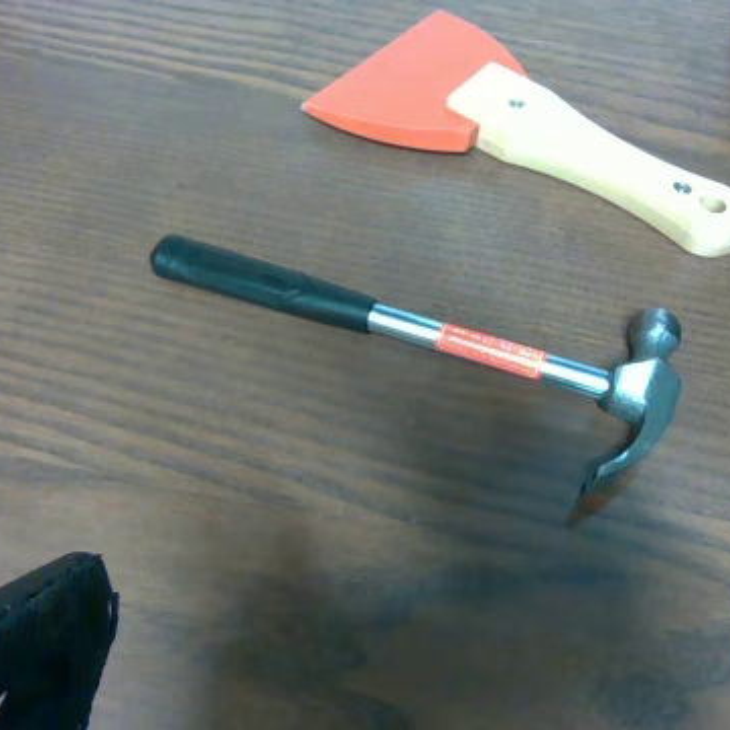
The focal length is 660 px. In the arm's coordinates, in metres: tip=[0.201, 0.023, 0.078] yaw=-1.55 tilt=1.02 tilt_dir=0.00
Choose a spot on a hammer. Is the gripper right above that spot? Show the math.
Hammer: pixel (637, 392)
Going straight down, the gripper lands at: (418, 680)
Gap right in the picture ≈ 0.066 m
Gap up in the picture ≈ 0.081 m
Picture right, in the arm's axes = (cos(yaw), sin(yaw)) = (cos(-1.55), sin(-1.55)) = (0.021, -1.000)
Picture up, in the arm's axes = (-sin(yaw), cos(yaw)) = (1.000, 0.021)
Move = gap right × picture right + gap up × picture up = 0.066 × (0.021, -1.000) + 0.081 × (1.000, 0.021) = (0.082, -0.064) m
New position = tip + move = (0.201, 0.023) + (0.082, -0.064) = (0.283, -0.041) m
Length of the move = √(0.082² + (-0.064)²) = 0.104 m
Lined up (within 0.02 m)? 0.104 ≥ 0.02, so no
